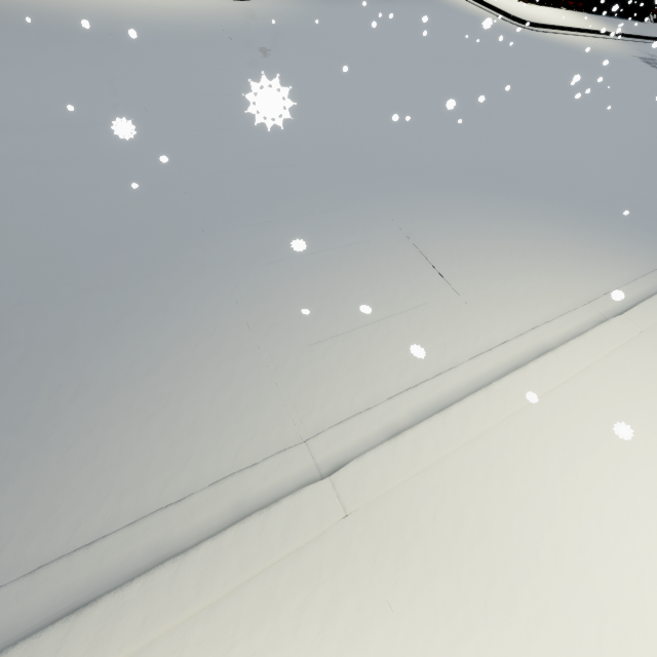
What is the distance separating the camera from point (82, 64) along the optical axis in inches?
269

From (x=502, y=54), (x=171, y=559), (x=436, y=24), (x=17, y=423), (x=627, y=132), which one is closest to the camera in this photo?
(x=171, y=559)

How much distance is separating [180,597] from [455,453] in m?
2.49

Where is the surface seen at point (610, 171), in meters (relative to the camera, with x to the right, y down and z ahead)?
(7.37, -4.10, 8.59)

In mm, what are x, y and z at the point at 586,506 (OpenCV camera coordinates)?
(2431, 1677, 3094)

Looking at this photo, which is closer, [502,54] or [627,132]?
[627,132]

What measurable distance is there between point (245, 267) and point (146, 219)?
1.62 metres

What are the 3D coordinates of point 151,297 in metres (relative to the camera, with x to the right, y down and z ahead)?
(-2.08, -0.37, 3.86)

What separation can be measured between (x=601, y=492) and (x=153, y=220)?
6.14m

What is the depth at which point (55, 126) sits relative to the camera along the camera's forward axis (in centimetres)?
545

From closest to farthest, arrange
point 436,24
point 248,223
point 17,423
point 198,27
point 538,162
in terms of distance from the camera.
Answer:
point 17,423 < point 248,223 < point 538,162 < point 198,27 < point 436,24

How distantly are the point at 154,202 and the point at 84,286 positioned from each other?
1718mm

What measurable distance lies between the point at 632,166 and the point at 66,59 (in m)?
14.1

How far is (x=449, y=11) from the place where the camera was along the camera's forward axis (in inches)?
669

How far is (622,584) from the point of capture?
9.07 ft

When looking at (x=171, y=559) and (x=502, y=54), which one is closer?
(x=171, y=559)

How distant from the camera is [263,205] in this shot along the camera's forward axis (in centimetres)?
522

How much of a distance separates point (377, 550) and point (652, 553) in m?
2.57

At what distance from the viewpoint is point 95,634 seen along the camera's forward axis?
2.03 m

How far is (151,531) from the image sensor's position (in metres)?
2.55

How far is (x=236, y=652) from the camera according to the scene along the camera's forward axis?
2125 millimetres

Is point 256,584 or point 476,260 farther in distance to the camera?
point 476,260

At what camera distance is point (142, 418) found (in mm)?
3086
